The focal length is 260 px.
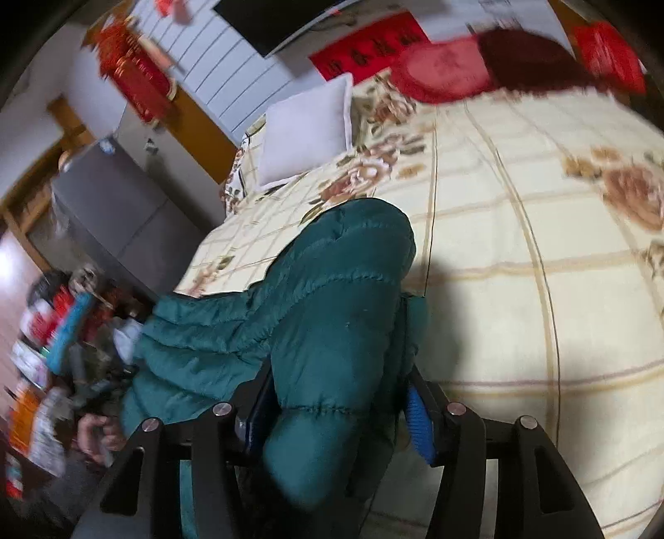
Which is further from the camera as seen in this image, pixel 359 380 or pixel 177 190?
pixel 177 190

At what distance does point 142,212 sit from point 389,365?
1669 mm

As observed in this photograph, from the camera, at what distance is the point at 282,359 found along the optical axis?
9.2cm

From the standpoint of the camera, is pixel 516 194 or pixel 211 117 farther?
pixel 211 117

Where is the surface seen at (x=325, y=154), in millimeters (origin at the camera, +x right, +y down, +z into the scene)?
(-29, -437, 713)

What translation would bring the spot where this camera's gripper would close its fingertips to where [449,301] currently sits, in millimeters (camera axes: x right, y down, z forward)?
(87, -31, 55)

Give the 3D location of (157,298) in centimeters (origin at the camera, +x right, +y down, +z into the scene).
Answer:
(-103.7, 2.3, 124.2)

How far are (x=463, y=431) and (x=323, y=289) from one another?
0.075m

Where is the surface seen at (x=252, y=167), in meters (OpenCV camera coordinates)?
(-0.360, -0.554, 0.981)

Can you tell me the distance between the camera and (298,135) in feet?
2.394

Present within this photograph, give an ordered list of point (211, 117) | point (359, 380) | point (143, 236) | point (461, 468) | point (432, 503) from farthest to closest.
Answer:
point (143, 236)
point (211, 117)
point (432, 503)
point (359, 380)
point (461, 468)

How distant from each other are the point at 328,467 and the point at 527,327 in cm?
14.9

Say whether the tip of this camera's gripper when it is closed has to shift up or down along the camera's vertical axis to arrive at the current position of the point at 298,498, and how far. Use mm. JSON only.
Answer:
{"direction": "down", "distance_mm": 24}

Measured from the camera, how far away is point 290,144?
750 millimetres

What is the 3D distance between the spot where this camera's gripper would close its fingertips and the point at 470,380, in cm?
8.6

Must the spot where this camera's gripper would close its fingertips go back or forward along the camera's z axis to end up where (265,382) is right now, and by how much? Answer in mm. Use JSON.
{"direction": "back", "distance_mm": 40}

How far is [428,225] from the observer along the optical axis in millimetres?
258

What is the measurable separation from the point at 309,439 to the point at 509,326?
14.6 centimetres

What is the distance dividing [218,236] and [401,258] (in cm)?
85.1

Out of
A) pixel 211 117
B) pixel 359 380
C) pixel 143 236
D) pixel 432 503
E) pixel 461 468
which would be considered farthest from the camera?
pixel 143 236

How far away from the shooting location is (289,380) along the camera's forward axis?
0.276 ft

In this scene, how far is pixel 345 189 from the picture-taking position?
1.511 ft

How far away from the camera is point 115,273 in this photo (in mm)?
1117

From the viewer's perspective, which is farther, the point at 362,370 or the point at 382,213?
the point at 382,213

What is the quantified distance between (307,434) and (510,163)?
0.355m

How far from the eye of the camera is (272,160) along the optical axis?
2.635ft

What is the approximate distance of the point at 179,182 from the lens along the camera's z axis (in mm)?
1524
